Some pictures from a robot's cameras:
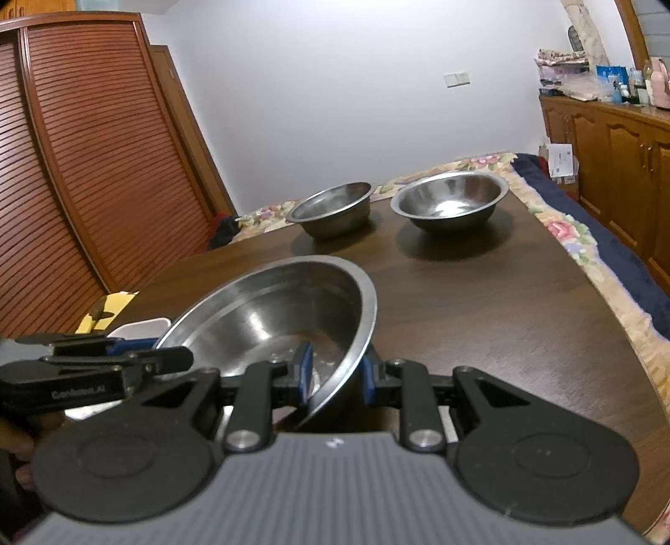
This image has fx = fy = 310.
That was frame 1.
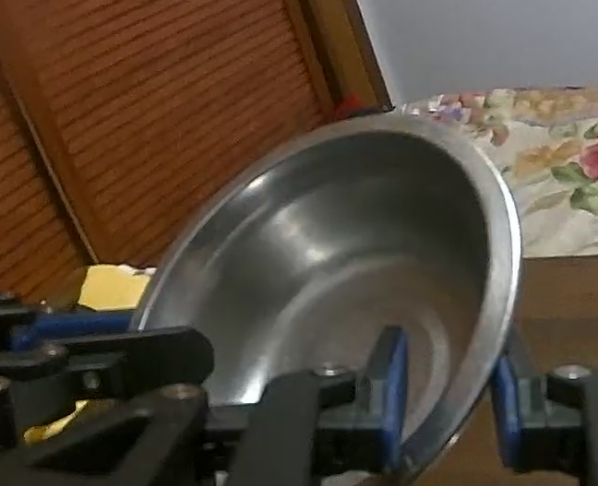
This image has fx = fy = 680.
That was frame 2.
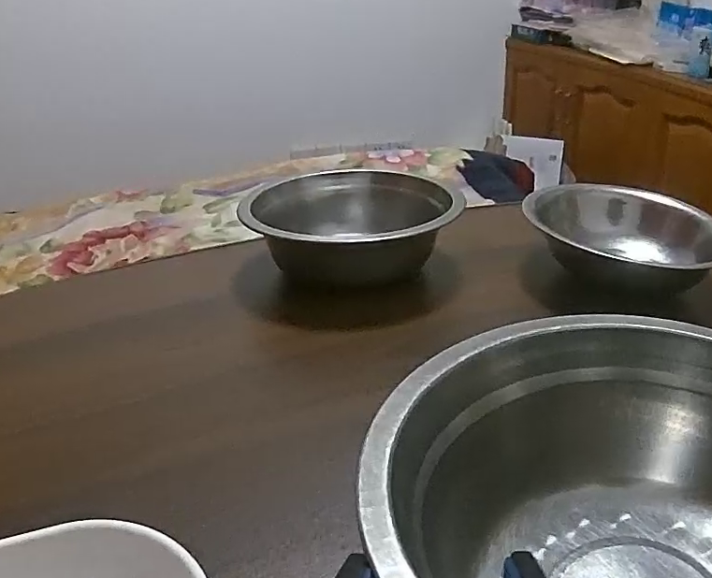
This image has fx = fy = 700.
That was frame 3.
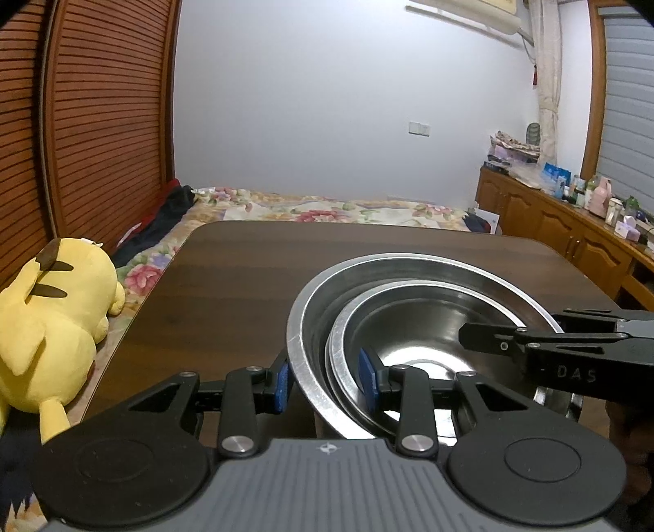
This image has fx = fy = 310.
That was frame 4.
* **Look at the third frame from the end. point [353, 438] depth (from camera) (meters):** 0.10
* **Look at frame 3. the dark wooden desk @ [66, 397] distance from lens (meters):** 0.30
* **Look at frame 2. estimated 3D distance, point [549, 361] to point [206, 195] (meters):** 0.97
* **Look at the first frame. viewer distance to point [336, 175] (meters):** 2.20
